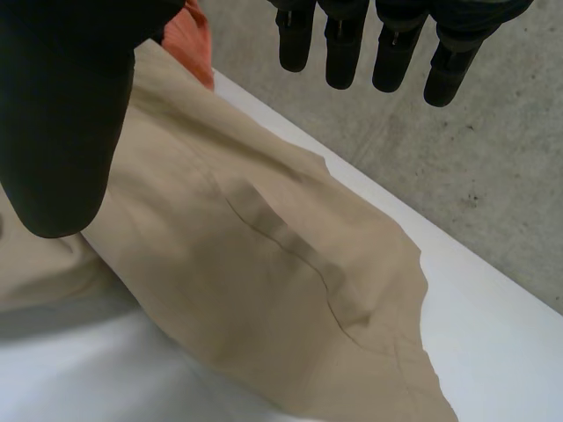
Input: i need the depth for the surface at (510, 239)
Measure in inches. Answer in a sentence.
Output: Seen from the camera, the surface at (510, 239) lies at a depth of 22.1 in.
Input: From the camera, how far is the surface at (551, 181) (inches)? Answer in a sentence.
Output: The camera is separated from the surface at (551, 181) by 20.4 in.
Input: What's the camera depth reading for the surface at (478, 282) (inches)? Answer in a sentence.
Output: The z-distance from the camera to the surface at (478, 282) is 18.7 in.
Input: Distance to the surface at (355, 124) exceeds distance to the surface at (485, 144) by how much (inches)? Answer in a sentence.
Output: The surface at (355, 124) is farther from the camera than the surface at (485, 144) by 4.7 in.
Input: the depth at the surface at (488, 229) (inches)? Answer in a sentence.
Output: Along the camera's viewing axis, the surface at (488, 229) is 22.7 in out.
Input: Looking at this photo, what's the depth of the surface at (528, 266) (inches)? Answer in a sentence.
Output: The z-distance from the camera to the surface at (528, 266) is 21.7 in.
